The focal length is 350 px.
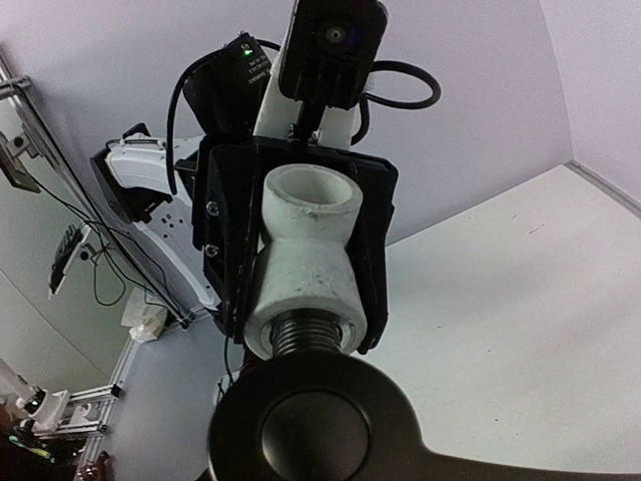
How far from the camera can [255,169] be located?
0.134m

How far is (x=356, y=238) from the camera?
121 mm

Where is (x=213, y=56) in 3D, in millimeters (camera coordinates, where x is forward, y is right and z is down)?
(193, -64, -118)

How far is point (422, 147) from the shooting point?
2.132 ft

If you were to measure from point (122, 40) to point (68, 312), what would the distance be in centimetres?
143.0

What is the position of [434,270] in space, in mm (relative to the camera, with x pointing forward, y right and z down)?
(614, 225, 54)

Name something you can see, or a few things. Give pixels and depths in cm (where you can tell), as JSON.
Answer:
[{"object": "fitting", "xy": [305, 261], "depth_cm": 9.9}, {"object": "black faucet", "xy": [311, 422]}]

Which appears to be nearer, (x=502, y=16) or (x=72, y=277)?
(x=502, y=16)

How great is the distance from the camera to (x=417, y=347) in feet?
1.645

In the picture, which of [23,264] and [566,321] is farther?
[23,264]

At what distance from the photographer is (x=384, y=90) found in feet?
1.945

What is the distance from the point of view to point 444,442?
14.20 inches

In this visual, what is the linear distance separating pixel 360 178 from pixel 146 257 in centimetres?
76.7

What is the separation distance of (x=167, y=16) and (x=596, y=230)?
2.811 feet

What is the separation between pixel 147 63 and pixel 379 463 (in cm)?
70.4

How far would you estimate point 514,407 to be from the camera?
1.135ft

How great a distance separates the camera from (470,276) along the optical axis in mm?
556

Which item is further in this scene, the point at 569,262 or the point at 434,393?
the point at 569,262
